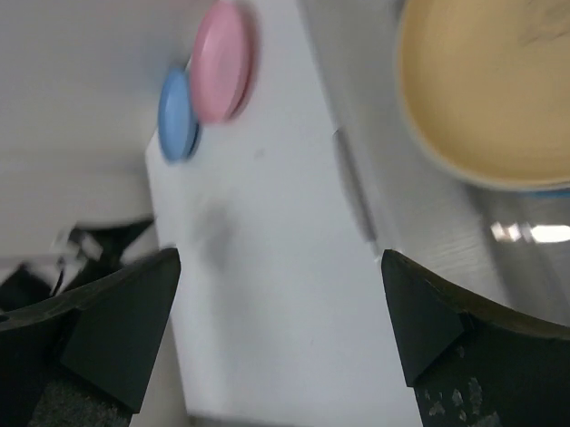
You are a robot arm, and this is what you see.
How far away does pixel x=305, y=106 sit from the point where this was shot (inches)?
17.5 in
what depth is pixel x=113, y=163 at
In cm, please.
102.6 cm
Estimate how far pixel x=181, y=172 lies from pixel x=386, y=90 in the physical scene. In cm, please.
56.6 cm
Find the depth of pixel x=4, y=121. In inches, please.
29.5 in
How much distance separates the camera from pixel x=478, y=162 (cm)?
22.9 cm
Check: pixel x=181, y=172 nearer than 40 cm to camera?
No
